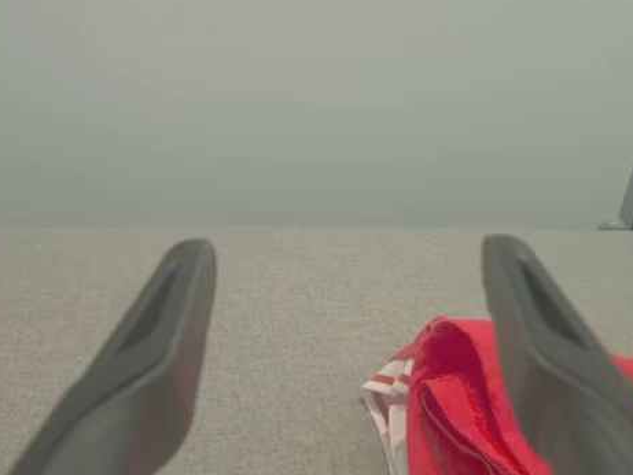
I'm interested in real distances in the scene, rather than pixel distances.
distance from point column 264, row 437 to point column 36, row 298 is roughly 6 inches
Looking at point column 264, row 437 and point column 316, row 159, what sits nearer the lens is point column 264, row 437.
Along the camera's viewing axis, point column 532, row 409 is 3 inches out.
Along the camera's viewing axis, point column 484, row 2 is 28 inches out.
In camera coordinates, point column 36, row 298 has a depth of 14 inches.
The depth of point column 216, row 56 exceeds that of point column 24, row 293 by 13 inches.
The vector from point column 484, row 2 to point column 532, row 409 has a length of 28 inches.
